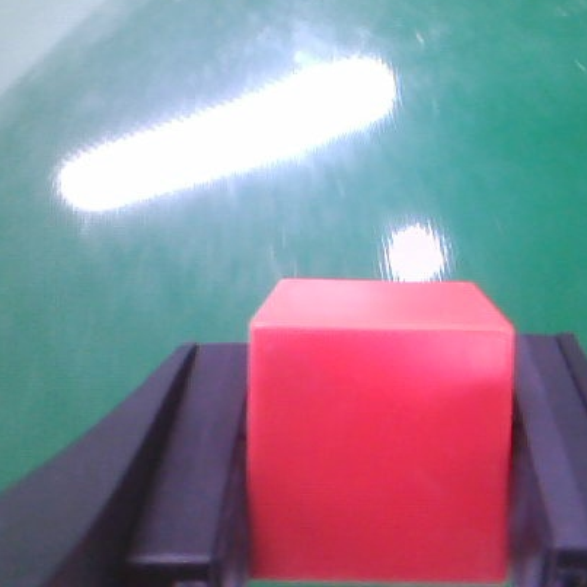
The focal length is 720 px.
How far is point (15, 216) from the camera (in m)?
0.398
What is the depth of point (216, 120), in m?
0.427
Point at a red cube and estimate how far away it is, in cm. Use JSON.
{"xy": [382, 379], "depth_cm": 9.5}
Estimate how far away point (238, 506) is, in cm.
8.8
